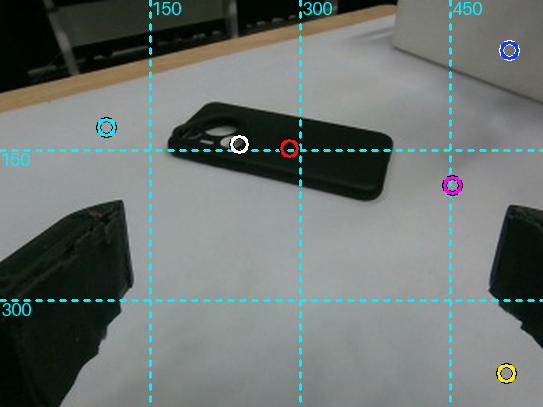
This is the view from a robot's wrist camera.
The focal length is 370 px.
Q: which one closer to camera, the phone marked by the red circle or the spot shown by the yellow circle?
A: The spot shown by the yellow circle
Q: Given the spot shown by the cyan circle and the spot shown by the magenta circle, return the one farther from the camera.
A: The spot shown by the cyan circle
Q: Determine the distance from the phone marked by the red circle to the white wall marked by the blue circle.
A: About 24.8 cm
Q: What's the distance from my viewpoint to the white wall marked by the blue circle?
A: About 34.4 cm
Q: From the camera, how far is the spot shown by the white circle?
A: About 28.1 cm
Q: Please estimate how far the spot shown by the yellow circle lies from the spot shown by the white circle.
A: About 21.3 cm
